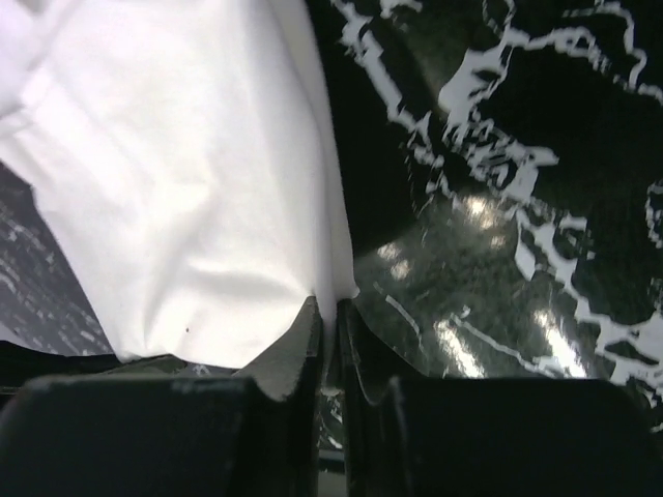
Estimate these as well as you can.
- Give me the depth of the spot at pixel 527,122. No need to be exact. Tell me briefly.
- Around 122 millimetres.
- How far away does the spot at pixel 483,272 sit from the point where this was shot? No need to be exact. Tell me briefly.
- About 164 millimetres.
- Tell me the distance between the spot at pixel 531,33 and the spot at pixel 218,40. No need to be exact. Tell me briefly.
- Estimated: 105 millimetres.
